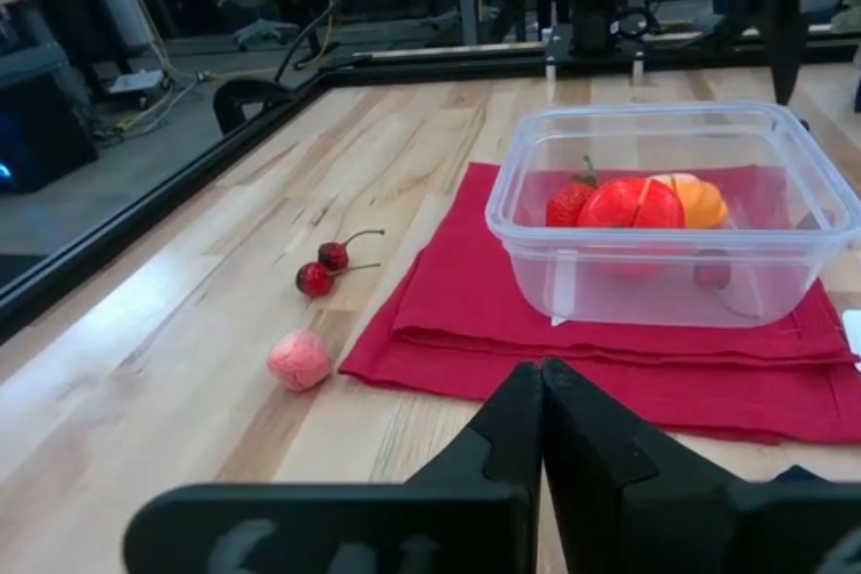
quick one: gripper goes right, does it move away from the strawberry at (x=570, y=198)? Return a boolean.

False

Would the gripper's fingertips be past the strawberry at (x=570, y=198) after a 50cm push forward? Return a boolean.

True

